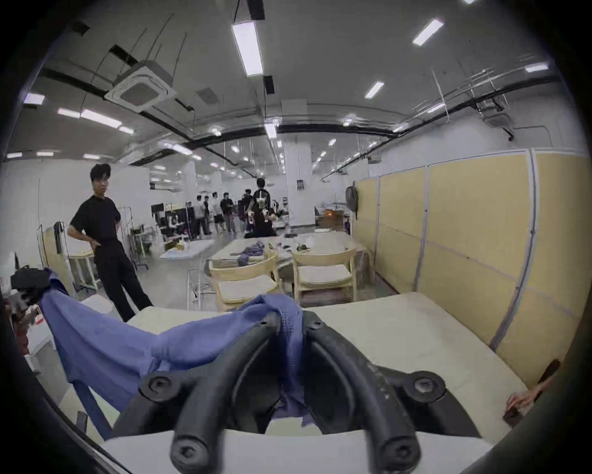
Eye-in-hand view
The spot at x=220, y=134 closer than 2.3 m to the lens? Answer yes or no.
No
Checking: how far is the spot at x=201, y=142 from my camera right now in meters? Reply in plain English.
That's 5.26 m.
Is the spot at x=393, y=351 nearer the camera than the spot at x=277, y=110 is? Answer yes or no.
Yes
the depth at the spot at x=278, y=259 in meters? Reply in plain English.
1.97 m or so.
